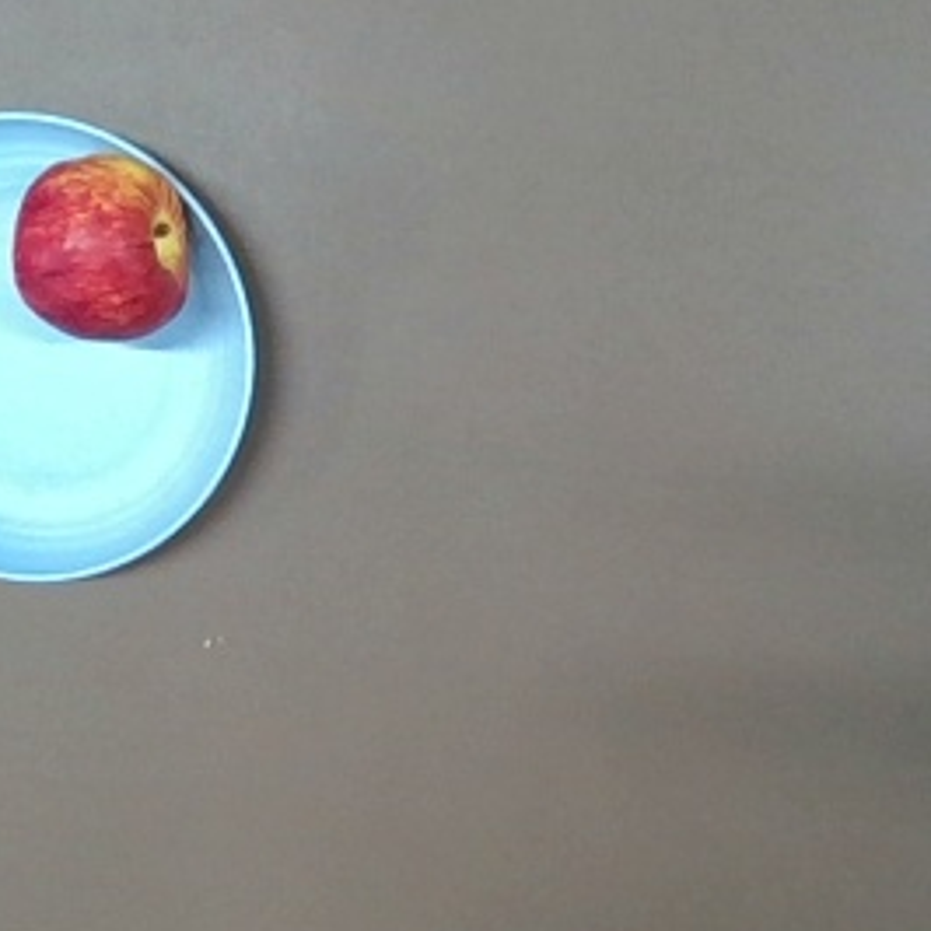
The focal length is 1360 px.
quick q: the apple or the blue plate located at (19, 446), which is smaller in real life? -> the apple
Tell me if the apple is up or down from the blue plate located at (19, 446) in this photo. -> up
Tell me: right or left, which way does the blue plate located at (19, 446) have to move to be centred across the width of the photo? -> right
